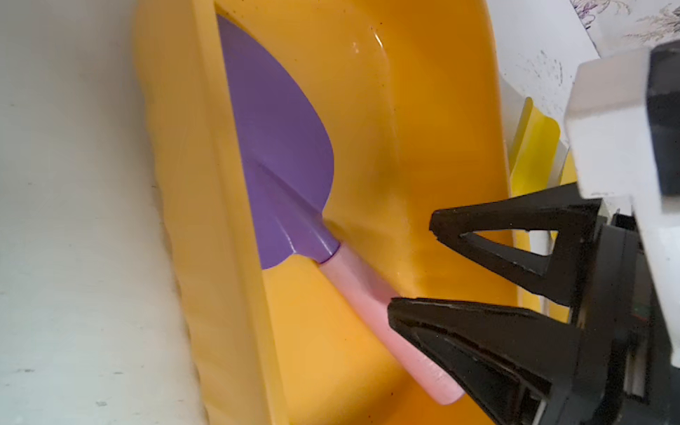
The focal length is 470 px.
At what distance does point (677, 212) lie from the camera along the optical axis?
10.7 centimetres

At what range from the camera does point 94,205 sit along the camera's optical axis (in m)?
0.167

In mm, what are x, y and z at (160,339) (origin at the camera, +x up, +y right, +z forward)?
(-43, -63, 179)

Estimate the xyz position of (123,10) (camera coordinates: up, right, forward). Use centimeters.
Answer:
(6.5, -7.2, 17.6)

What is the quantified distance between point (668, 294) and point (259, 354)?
115 millimetres

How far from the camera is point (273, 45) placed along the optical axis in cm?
21.5

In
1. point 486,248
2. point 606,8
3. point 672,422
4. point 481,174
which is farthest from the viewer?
point 606,8

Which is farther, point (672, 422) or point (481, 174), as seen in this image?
point (481, 174)

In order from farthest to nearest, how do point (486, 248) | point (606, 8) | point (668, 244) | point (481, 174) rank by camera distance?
point (606, 8) → point (481, 174) → point (486, 248) → point (668, 244)

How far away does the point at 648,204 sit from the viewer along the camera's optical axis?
0.111 metres

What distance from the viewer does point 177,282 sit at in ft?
0.605

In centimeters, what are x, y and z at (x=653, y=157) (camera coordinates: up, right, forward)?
(1.3, 7.7, 10.7)

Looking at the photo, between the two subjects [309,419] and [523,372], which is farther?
[309,419]

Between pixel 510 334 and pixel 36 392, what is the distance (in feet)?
0.497

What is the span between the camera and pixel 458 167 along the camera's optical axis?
9.85 inches

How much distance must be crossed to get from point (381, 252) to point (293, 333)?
6.8 centimetres

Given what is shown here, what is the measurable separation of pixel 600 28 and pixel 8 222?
72.3cm

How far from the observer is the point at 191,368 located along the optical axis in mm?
187

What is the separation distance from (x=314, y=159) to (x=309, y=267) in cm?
4.7

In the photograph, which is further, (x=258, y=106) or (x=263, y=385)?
(x=258, y=106)

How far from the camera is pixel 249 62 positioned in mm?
193

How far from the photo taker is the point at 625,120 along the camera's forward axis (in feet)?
0.352

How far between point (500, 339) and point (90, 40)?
16.7cm
